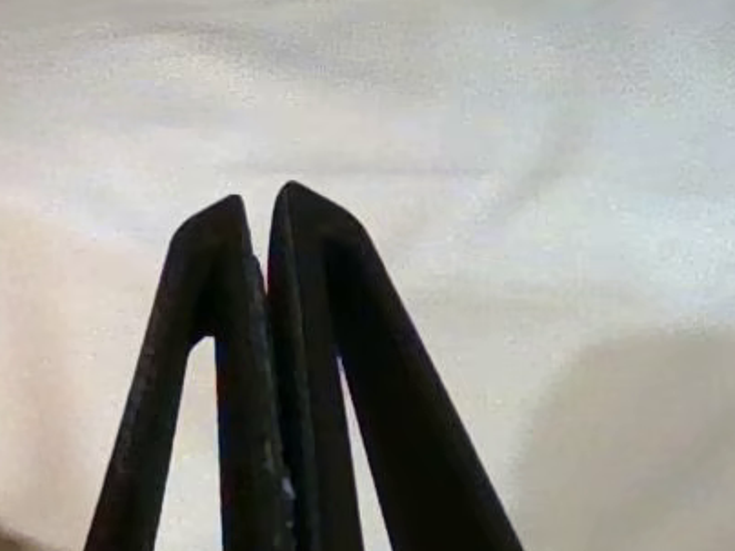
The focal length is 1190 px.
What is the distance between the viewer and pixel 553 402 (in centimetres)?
44.9

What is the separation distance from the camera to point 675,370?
0.439 m

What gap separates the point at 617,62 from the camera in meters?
0.439

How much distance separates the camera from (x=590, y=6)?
452 mm

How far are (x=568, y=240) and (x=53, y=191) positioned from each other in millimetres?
179

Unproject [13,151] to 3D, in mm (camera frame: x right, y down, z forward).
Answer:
(-127, -45, 413)

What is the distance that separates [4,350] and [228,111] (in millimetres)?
128

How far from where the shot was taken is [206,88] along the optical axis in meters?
0.428

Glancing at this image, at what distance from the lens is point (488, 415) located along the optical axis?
0.454 metres

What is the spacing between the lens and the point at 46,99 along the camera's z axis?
422 mm

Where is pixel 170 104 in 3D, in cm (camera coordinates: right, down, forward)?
(-7.2, -6.2, 42.5)

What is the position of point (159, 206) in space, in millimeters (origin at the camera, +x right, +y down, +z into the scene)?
(-74, -25, 419)

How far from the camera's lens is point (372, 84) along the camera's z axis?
43.1 cm

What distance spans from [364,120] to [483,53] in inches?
1.95

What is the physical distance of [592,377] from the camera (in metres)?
0.442

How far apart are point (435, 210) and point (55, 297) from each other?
14.1 centimetres

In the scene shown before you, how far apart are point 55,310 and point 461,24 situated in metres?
0.182
